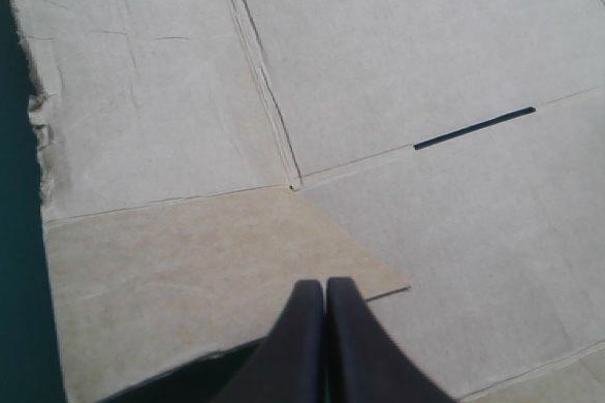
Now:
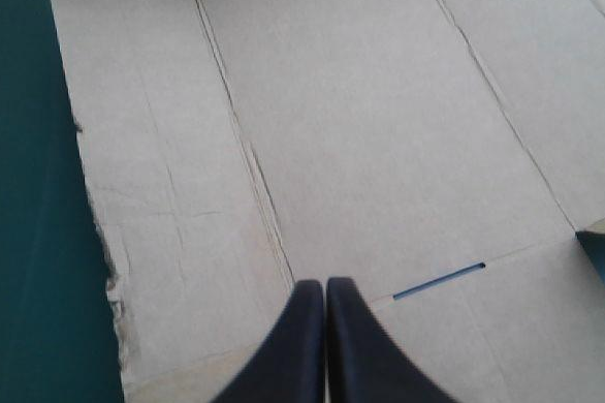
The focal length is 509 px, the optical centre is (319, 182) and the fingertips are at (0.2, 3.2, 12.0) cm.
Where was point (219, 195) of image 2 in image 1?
[188, 20]
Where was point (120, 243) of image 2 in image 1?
[51, 60]
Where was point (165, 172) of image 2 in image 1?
out of view
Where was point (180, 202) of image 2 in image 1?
[135, 21]
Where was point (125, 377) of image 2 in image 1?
[48, 213]
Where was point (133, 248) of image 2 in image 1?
[69, 67]
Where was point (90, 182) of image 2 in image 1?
out of view
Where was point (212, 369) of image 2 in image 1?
[171, 211]
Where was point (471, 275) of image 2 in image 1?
[517, 121]
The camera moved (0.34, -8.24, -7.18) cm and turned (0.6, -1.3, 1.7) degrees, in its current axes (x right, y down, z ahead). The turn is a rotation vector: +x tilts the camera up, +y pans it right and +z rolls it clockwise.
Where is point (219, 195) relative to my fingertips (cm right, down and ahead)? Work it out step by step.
Match in image 1: (188, 20)
Lens distortion: small
With the camera's turn undone = (188, 20) rotated by (-0.6, 1.3, -1.7) degrees = (196, 30)
Disparity in y = 30 - 195 = -165 px
Pixels from centre = 30 - 182 = -152 px
Depth = (focal length · move down - pixels from centre · move ahead) / disparity = (509 · (-8.24) - (-152) · (-7.18)) / (-165) = (-4194.16 - 1091.36) / (-165) = -5285.52 / (-165) = 32.0 cm
Right of the camera = (x - centre x) · depth / focal length = (219 - 319) · 32.0 / 509 = -6.3 cm
Down from the camera = (y - centre y) · depth / focal length = (195 - 182) · 32.0 / 509 = 0.8 cm
Offset = (right, down, depth) - fingertips = (-6.3, 0.8, 32.0) - (0.2, 3.2, 12.0) = (-6.5, -2.4, 20.0) cm
Between the fingers? no
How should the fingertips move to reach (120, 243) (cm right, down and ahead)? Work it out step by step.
Match in image 1: (51, 60)
Lens distortion: small
With the camera's turn undone = (51, 60) rotated by (-0.6, 1.3, -1.7) degrees = (63, 75)
Disparity in y = 75 - 243 = -168 px
Pixels from centre = 75 - 182 = -107 px
Depth = (focal length · move down - pixels from centre · move ahead) / disparity = (509 · (-8.24) - (-107) · (-7.18)) / (-168) = (-4194.16 - 768.26) / (-168) = -4962.42 / (-168) = 29.5 cm
Right of the camera = (x - centre x) · depth / focal length = (120 - 319) · 29.5 / 509 = -11.5 cm
Down from the camera = (y - centre y) · depth / focal length = (243 - 182) · 29.5 / 509 = 3.5 cm
Offset = (right, down, depth) - fingertips = (-11.5, 3.5, 29.5) - (0.2, 3.2, 12.0) = (-11.7, 0.3, 17.5) cm
Between the fingers? no
